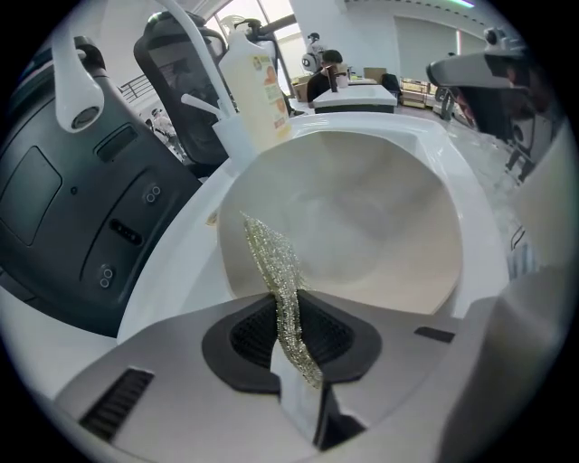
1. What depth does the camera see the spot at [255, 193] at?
That's 217 mm.
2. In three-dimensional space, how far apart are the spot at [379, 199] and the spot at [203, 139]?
~692 mm
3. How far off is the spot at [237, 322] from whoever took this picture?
About 61 mm from the camera.
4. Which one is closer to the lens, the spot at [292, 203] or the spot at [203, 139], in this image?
That would be the spot at [292, 203].
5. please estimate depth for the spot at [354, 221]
The depth is 218 mm.
